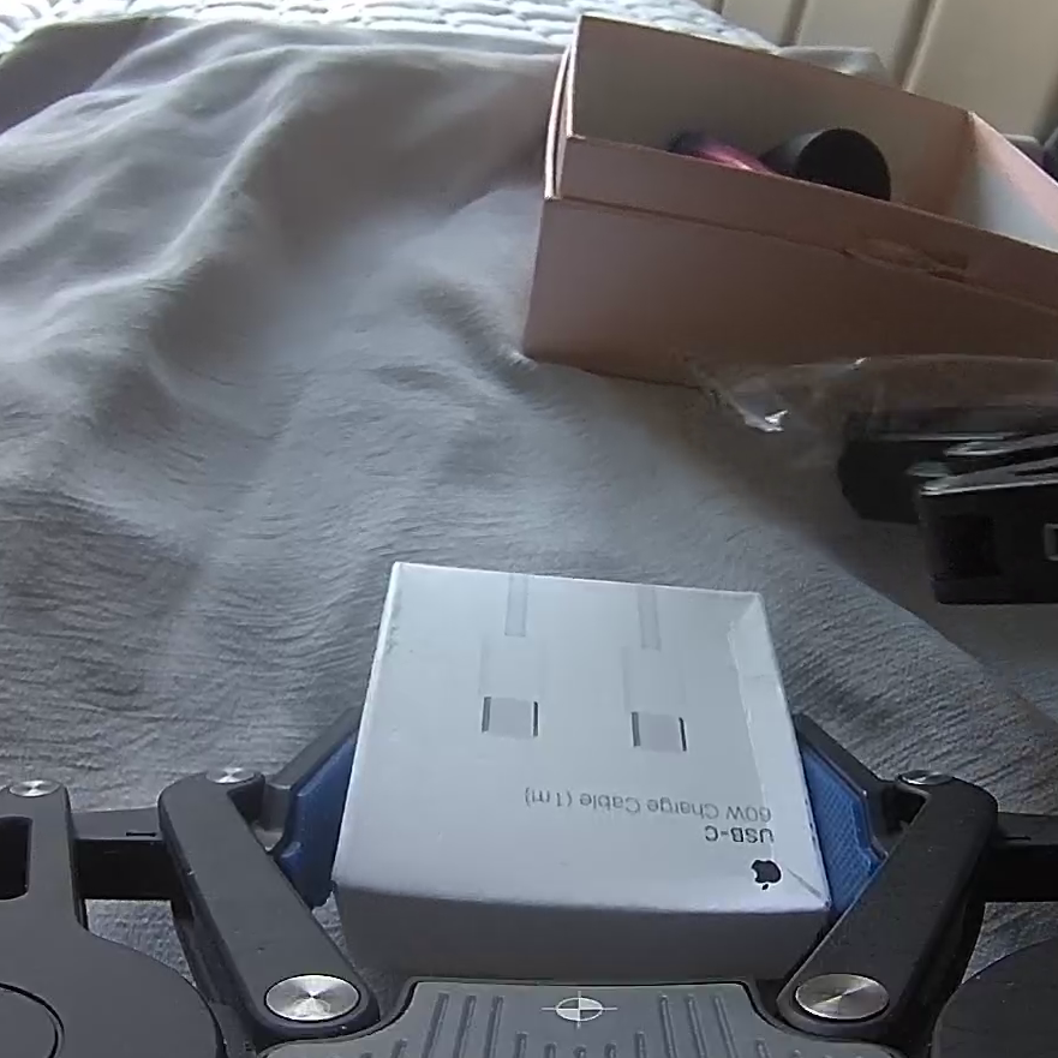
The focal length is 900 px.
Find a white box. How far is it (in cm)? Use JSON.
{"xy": [575, 791], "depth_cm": 11.4}
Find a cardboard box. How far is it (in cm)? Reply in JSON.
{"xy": [669, 261], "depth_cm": 22.9}
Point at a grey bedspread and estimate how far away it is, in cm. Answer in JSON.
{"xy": [63, 429], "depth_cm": 17.5}
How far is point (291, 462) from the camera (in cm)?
20.8
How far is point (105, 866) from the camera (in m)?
0.083
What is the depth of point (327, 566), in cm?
18.2
